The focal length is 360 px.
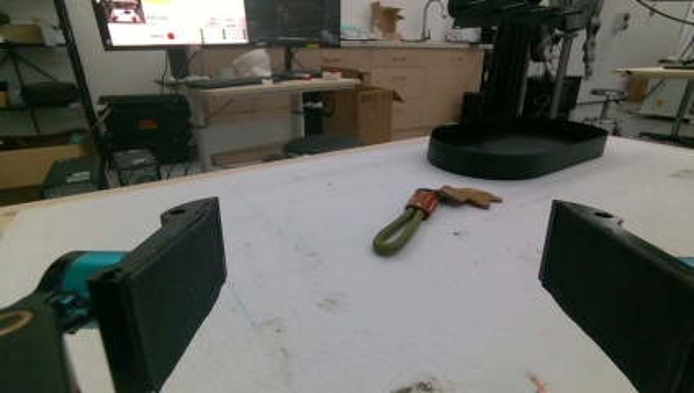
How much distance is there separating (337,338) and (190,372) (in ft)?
0.23

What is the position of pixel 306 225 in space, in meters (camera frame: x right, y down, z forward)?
(-0.034, 0.024, 0.298)

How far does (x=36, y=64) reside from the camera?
2328 mm

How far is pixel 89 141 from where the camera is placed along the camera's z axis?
6.753ft

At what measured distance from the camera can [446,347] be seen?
6.84 inches

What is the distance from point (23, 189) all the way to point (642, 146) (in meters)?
2.34

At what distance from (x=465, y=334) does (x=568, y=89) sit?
12.679 feet

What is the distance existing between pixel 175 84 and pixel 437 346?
161.6 centimetres

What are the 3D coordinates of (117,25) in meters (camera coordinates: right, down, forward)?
(-0.875, -0.651, 1.338)

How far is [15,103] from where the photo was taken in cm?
220.7

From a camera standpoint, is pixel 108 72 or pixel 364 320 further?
pixel 108 72

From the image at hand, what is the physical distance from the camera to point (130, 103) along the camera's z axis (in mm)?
2264

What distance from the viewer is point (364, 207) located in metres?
0.33

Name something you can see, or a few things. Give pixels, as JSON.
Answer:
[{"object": "tray", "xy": [518, 148]}]

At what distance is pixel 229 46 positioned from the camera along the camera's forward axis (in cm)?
165.0

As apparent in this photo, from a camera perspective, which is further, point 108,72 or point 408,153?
point 108,72

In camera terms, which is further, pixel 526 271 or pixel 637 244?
pixel 526 271

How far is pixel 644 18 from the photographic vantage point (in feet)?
11.38
